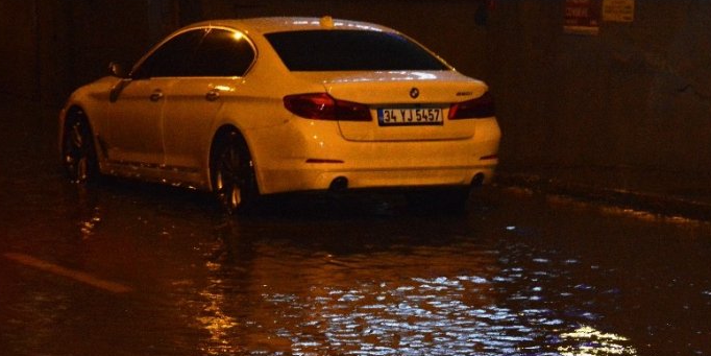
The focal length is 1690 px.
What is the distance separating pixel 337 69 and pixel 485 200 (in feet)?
7.06

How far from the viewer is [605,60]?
594 inches

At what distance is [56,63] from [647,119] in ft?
38.4

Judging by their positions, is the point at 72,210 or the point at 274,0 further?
the point at 274,0

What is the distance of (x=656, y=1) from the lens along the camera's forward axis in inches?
572

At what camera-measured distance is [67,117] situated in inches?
572

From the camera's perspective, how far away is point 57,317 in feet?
27.6

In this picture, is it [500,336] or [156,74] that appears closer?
[500,336]

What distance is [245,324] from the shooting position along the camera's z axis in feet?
27.1

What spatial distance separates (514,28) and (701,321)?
8031mm

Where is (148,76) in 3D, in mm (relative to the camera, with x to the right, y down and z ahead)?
(-1644, -804, 13361)

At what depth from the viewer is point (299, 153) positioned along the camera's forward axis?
37.1 ft

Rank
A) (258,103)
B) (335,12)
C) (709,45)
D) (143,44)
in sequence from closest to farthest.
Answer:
(258,103) < (709,45) < (335,12) < (143,44)

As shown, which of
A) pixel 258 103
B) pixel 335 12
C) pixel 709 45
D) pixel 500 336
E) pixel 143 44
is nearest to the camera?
pixel 500 336

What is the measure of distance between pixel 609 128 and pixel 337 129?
4.53 meters

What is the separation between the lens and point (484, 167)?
11.9 m

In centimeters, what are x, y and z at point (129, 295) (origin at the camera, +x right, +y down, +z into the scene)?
(-121, 63, 904)

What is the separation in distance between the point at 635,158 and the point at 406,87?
4.01 m

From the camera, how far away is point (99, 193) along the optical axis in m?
13.8

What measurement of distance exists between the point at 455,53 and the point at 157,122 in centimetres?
493

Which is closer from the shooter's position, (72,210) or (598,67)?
(72,210)

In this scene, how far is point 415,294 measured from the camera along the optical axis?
9122 millimetres

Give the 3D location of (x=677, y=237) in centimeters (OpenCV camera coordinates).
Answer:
(216, 40, 1136)
